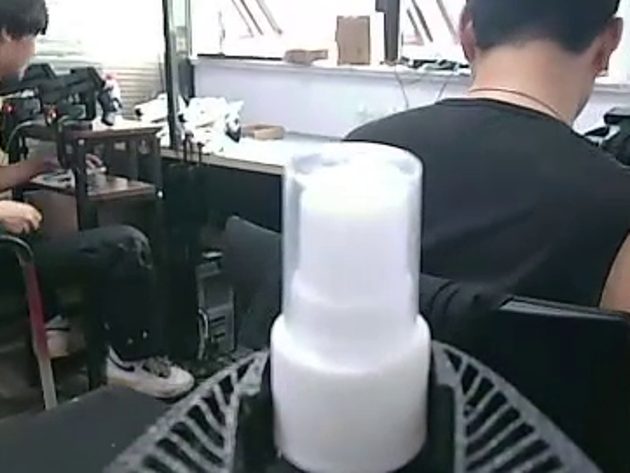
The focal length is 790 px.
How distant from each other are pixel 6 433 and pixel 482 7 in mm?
582

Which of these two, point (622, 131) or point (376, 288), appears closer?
point (376, 288)

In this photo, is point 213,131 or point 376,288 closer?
point 376,288

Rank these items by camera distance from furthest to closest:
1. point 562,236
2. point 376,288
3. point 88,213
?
point 88,213
point 562,236
point 376,288

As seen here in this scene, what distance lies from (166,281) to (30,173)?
48.6 centimetres

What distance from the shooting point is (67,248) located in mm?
2137

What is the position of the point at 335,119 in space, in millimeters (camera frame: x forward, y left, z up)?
(2841, -75, 421)

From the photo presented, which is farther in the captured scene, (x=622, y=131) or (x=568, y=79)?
(x=622, y=131)

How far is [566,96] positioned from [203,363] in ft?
6.41

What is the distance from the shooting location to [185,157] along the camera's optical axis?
232.4 centimetres

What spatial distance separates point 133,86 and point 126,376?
1417 mm

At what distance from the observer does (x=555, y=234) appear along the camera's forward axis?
25.41 inches

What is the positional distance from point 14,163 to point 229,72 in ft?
3.63

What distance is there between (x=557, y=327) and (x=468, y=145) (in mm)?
188

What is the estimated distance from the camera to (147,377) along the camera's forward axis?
2299 millimetres

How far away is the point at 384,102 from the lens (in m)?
2.68

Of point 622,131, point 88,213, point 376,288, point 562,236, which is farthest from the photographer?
point 88,213

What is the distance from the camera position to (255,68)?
3064mm

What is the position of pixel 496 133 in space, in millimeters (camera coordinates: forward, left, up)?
(705, -165, 94)

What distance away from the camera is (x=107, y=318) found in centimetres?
224.2

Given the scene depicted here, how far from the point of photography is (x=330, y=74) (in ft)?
9.25

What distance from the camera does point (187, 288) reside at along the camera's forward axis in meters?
2.48

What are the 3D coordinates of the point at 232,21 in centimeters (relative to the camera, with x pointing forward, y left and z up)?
(322.5, 32.7, 86.5)
